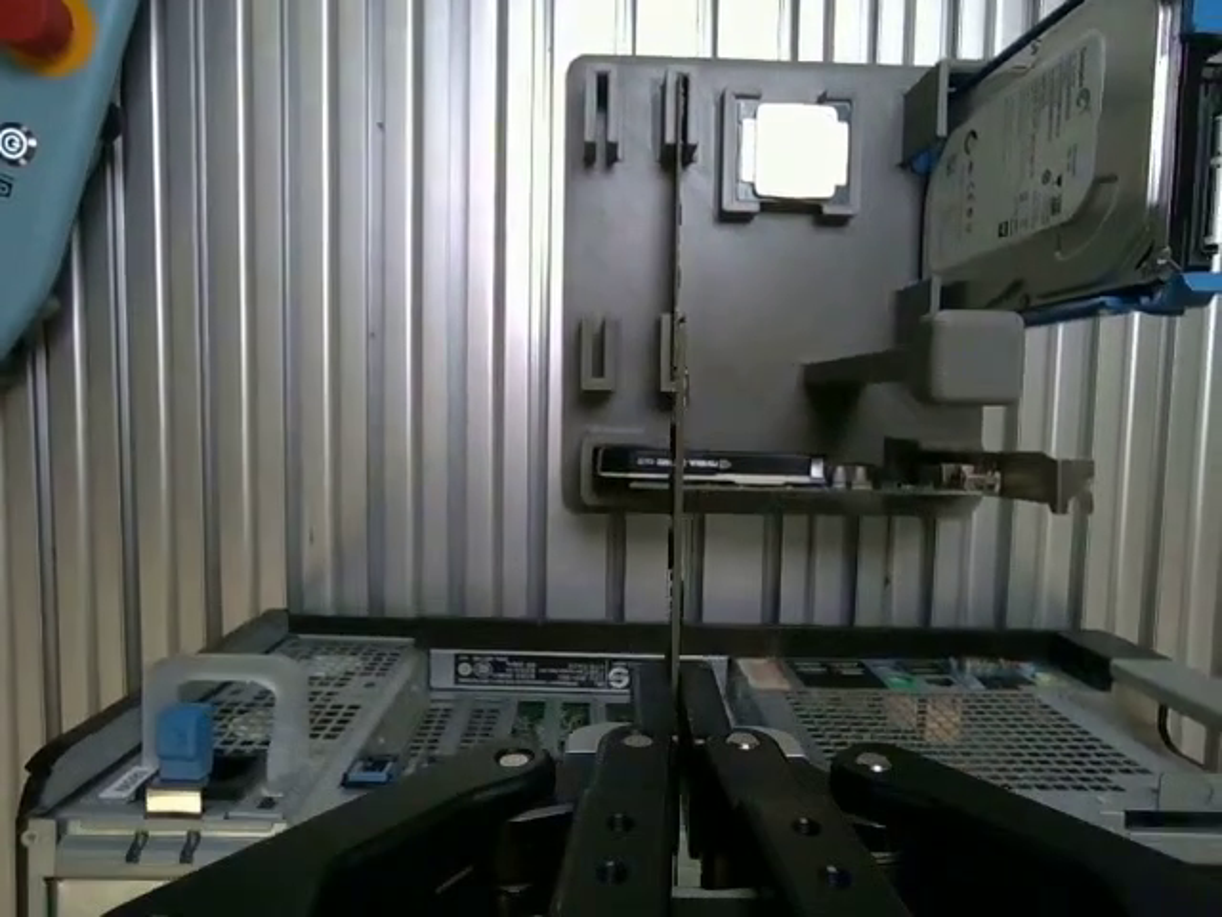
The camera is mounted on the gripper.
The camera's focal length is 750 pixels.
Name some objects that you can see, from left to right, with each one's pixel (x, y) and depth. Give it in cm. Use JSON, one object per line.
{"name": "gray plastic mounting board", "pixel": [766, 295], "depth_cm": 35.9}
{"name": "silver cpu chip", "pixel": [789, 151], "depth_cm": 34.1}

